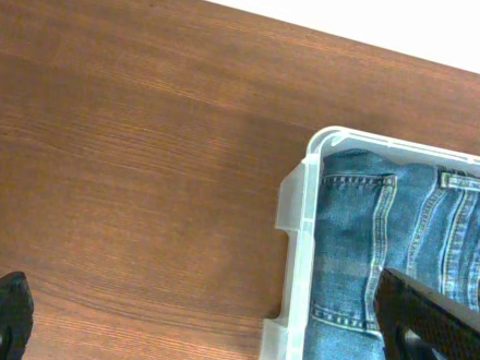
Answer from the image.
1. Are the gripper fingertips closer than 40 centimetres to the container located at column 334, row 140?
Yep
2. what depth is the blue jeans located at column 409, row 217 at
In centimeters, please. Use a full sentence.
The photo places the blue jeans at a depth of 32.6 centimetres.
3. Left/right offset of the blue jeans with respect to the end effector in centimeters? Use a full sentence.
The side offset from the fingertips to the blue jeans works out to 18.9 centimetres to the right.
